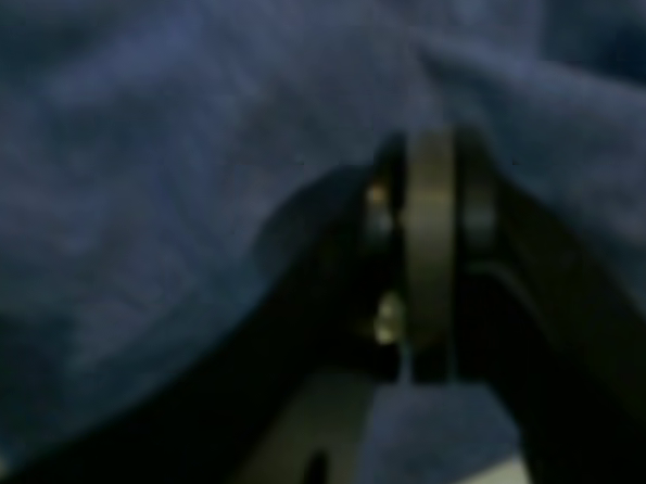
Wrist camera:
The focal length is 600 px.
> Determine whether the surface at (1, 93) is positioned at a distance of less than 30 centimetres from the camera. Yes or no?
Yes
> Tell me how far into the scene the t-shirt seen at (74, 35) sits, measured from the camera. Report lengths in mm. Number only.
137
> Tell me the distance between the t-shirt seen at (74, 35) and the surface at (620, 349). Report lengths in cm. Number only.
12.6
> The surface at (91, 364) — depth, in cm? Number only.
16.3
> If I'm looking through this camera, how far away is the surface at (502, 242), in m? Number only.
0.081
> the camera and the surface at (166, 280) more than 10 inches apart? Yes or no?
No
